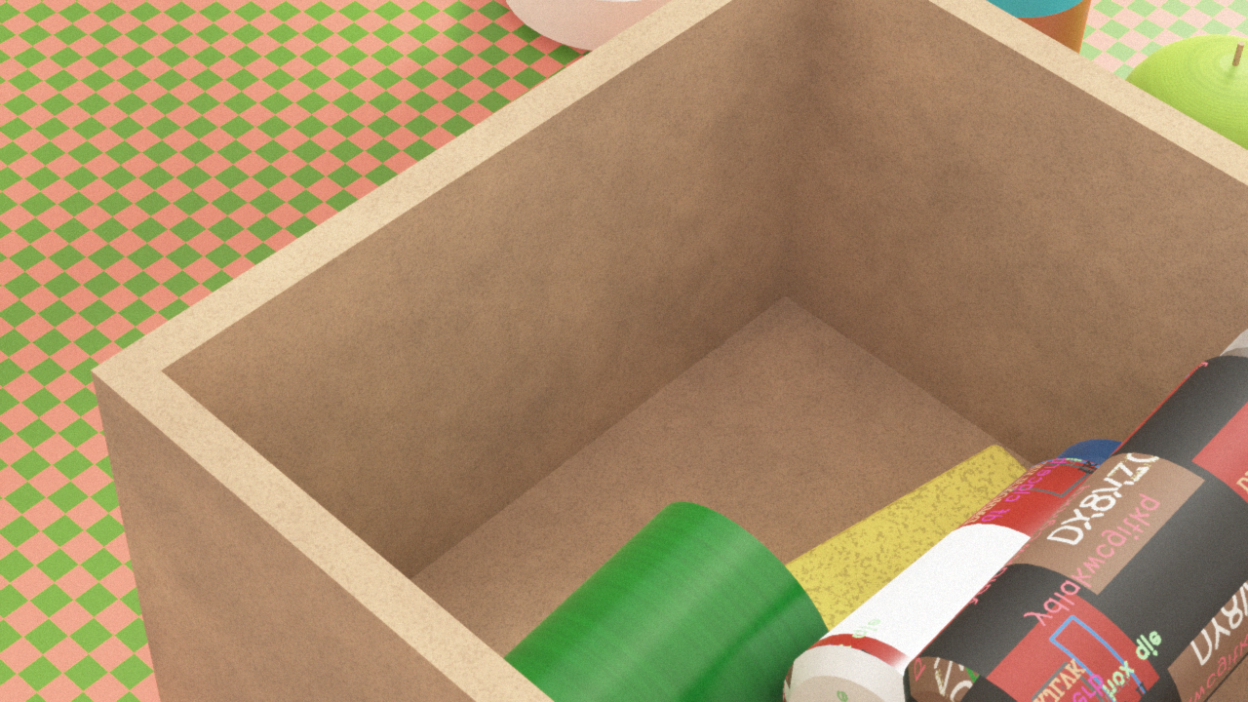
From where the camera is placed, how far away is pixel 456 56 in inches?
38.49

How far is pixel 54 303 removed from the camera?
0.873m

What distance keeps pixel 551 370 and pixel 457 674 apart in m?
0.234

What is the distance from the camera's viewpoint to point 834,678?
63.0 cm

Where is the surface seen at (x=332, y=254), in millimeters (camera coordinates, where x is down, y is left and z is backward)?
(-27, 82, -653)

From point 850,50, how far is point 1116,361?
0.137 m

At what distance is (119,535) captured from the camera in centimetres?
79.8

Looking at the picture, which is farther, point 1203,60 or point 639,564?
point 1203,60

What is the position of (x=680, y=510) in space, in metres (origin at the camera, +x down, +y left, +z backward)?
(0.047, -0.017, -0.682)

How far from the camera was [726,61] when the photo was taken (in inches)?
29.69

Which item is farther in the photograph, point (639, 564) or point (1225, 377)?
point (639, 564)

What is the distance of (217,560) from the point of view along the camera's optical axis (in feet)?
2.058

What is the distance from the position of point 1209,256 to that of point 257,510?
30.6 centimetres

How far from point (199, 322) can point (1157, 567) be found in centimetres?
26.3

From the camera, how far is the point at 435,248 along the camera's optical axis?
687mm

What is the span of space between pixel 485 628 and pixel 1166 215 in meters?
0.259

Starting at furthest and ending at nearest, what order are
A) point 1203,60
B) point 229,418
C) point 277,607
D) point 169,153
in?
point 169,153 → point 1203,60 → point 229,418 → point 277,607

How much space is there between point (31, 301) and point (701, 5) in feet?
0.981

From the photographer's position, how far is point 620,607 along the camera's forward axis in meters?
0.655

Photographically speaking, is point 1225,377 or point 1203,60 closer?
point 1225,377

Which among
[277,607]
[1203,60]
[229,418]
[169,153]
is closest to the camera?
[277,607]

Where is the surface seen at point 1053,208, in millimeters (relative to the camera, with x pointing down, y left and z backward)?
(-46, -139, -748)

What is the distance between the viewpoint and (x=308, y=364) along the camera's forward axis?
2.200 ft
